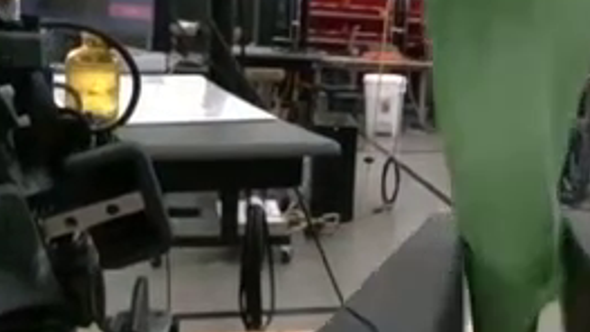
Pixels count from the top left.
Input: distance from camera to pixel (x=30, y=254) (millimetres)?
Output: 396 mm.
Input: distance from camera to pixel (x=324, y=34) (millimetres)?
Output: 4565 mm from the camera.
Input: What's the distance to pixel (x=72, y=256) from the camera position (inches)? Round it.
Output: Around 17 in.
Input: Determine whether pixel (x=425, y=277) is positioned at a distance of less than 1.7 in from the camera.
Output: no
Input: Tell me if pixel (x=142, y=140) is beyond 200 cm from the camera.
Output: no
